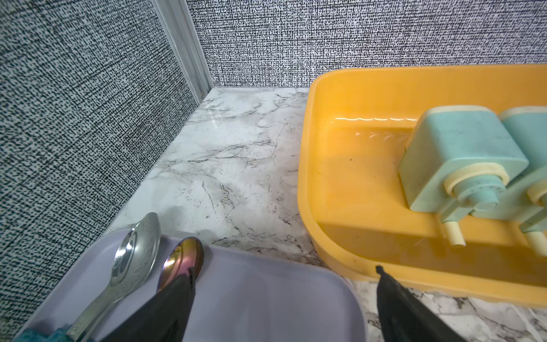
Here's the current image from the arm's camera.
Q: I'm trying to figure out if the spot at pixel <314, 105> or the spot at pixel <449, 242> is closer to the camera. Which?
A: the spot at pixel <449, 242>
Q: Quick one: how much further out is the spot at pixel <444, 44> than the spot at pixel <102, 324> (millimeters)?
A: 189 mm
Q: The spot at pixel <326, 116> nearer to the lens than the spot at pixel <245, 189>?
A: no
